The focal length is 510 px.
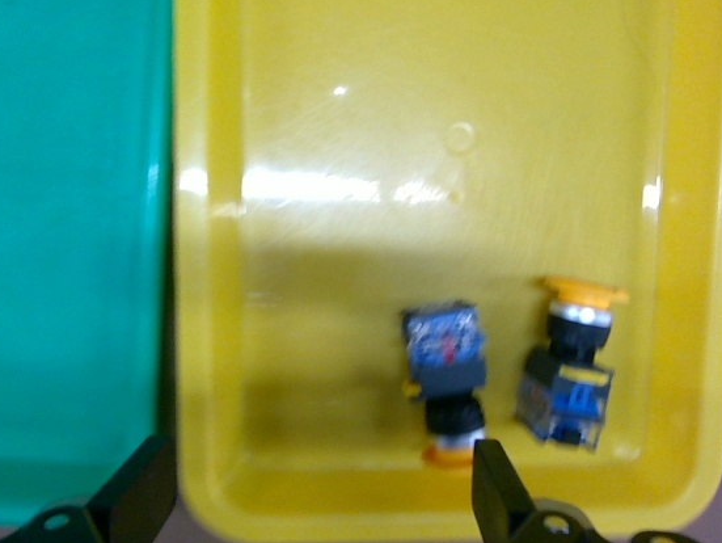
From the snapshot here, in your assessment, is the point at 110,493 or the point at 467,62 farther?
the point at 467,62

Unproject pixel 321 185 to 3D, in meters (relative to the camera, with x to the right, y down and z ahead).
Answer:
(-0.020, -0.043, 0.252)

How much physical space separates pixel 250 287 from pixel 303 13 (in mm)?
136

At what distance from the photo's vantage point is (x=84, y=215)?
248 mm

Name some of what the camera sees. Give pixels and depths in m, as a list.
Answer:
- green tray [45,213]: 0.247 m

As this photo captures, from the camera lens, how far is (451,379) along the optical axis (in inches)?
9.34

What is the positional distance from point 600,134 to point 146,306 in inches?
9.46

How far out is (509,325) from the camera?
0.266 metres

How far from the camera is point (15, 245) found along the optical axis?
0.247 meters

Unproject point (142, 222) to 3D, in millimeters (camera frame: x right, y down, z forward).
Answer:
(-100, -23, 232)

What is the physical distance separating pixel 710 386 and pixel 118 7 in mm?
343

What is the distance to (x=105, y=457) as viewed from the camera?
0.258m

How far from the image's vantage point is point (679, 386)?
10.23 inches

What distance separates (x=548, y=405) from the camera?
0.784 feet

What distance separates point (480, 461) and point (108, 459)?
0.679 feet

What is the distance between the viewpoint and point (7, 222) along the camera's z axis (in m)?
0.246

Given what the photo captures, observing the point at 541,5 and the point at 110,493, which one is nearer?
the point at 110,493
